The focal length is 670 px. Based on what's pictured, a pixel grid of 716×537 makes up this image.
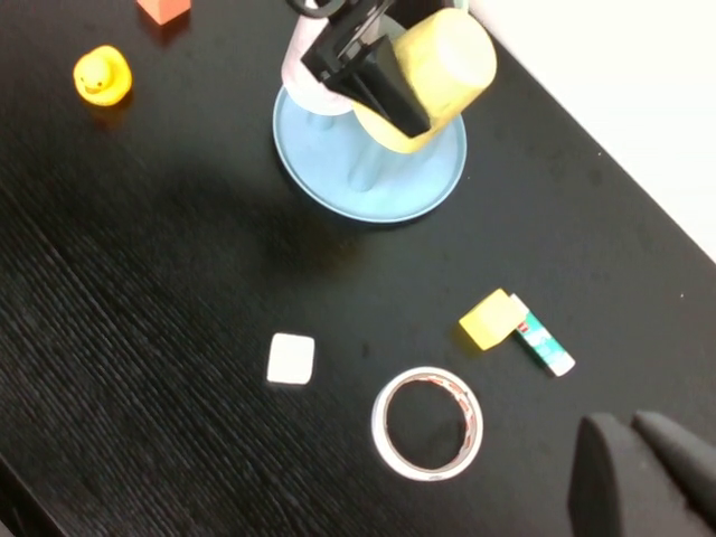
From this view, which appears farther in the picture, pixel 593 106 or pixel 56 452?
pixel 593 106

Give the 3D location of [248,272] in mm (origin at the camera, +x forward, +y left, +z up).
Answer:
(595, 88, 4)

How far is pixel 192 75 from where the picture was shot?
646mm

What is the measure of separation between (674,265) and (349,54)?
45.1 centimetres

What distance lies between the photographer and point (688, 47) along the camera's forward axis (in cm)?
61.4

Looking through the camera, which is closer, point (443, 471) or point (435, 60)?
point (435, 60)

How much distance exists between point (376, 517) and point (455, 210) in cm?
29.7

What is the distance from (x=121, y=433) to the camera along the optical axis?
529mm

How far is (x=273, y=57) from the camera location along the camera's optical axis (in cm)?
67.3

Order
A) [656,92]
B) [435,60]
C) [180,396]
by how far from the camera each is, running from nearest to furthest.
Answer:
[435,60] < [180,396] < [656,92]

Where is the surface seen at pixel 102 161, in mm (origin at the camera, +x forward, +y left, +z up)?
(597, 217, 102)

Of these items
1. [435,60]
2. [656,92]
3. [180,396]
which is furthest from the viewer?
[656,92]

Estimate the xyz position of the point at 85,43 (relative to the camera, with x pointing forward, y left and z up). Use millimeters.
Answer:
(630, 243, 217)

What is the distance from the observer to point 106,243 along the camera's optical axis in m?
0.575

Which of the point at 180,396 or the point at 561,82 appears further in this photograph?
the point at 561,82

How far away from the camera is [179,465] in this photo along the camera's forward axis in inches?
20.91

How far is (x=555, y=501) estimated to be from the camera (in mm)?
596

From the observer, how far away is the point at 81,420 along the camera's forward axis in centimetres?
52.5

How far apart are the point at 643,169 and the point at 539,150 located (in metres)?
0.117

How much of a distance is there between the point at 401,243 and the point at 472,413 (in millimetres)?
170

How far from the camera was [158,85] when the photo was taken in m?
0.634

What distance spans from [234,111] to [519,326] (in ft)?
1.103

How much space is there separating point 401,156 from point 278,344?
0.207m
